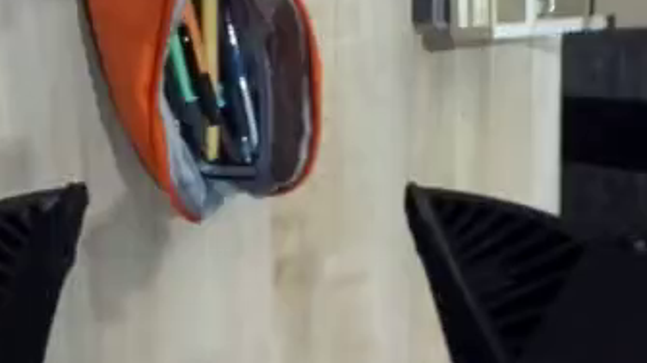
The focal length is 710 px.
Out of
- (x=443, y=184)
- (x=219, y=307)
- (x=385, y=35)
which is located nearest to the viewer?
(x=219, y=307)

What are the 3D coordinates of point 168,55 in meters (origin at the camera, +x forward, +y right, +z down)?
(0.417, -0.094, -0.077)

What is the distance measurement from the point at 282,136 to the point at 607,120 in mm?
1302

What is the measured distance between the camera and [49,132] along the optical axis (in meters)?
0.419

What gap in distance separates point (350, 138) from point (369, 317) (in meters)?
0.149

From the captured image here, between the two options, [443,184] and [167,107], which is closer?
[167,107]

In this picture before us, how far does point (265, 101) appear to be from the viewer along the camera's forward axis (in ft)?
1.484

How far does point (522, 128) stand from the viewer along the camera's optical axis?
0.659 metres

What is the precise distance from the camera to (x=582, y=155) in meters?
1.653

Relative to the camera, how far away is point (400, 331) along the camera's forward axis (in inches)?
24.01

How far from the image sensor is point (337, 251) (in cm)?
56.0

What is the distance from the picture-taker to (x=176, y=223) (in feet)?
1.568

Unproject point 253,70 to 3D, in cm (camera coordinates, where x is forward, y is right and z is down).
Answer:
(45.6, -4.6, -7.3)

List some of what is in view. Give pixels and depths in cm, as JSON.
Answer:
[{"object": "bag", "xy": [174, 6], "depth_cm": 35.5}]

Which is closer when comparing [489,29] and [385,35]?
[489,29]

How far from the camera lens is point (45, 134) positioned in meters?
0.418

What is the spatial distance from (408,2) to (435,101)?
0.085 meters

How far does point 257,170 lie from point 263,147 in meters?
0.016
